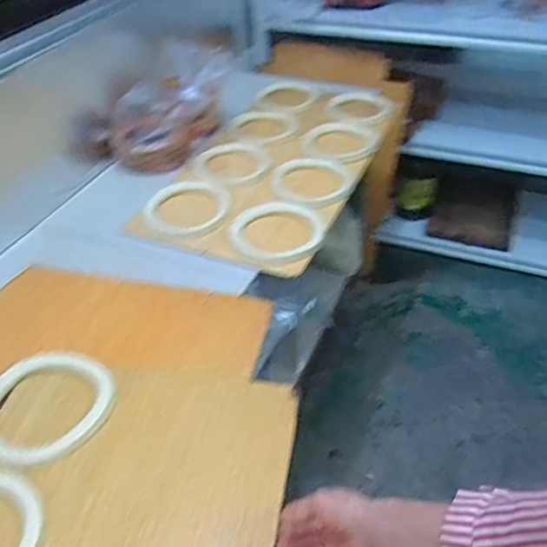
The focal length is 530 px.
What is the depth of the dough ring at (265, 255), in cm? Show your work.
Opposite edges: (230, 225), (322, 241)
True size ≈ 18.9 cm
Size in the image = √((322 - 230)² + (241 - 225)²) = 93 px
Distance = focal length · true size / size in the image = 530 · 18.9 / 93 = 107.7 cm
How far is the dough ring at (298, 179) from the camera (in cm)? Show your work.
Opposite edges: (273, 174), (351, 191)
True size ≈ 17.9 cm
Size in the image = √((351 - 273)² + (191 - 174)²) = 80 px
Distance = focal length · true size / size in the image = 530 · 17.9 / 80 = 118.6 cm
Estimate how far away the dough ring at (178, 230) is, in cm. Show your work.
Opposite edges: (143, 209), (229, 209)
True size ≈ 18.9 cm
Size in the image = 229 - 143 = 86 px
Distance = focal length · true size / size in the image = 530 · 18.9 / 86 = 116.5 cm
